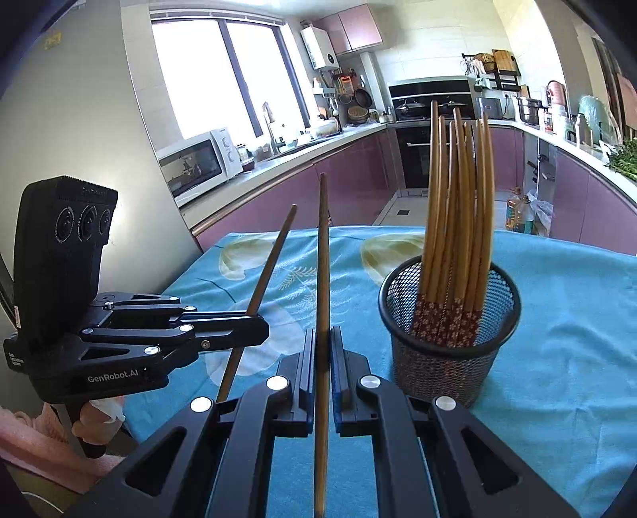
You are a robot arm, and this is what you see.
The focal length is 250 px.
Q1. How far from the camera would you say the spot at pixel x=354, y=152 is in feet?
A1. 5.0 feet

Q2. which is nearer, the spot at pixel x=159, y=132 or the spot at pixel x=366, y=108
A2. the spot at pixel x=159, y=132

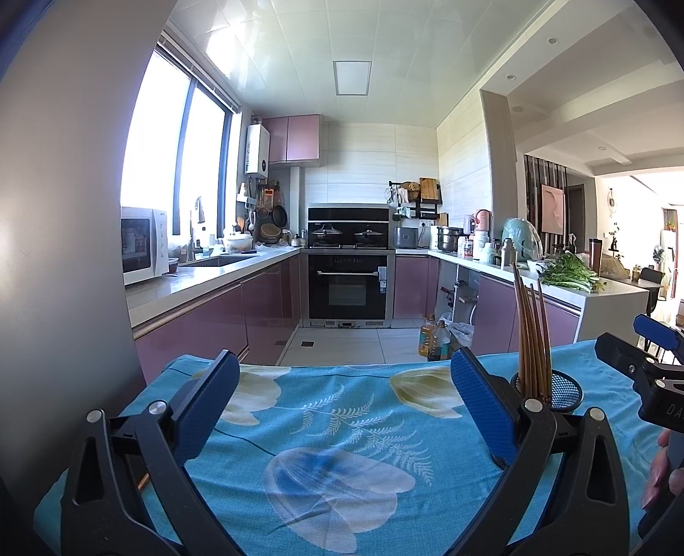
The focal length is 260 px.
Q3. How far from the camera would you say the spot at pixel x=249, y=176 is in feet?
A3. 8.0 feet

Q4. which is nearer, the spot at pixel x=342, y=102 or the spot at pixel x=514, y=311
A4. the spot at pixel x=514, y=311

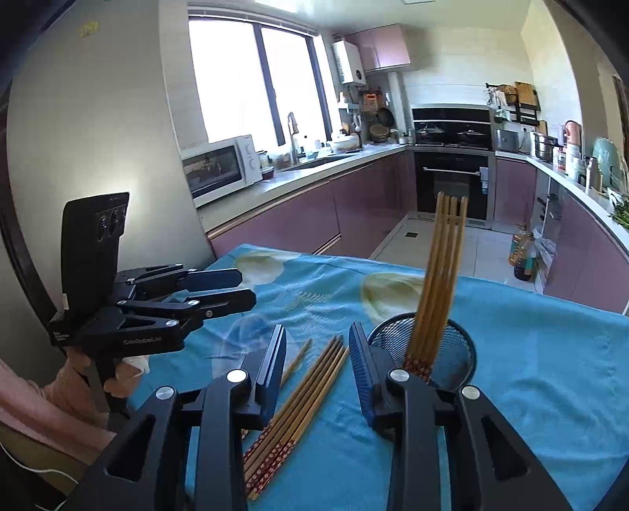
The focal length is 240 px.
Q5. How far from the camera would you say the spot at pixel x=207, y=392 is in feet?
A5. 0.2 feet

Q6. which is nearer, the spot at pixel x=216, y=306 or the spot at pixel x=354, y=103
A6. the spot at pixel x=216, y=306

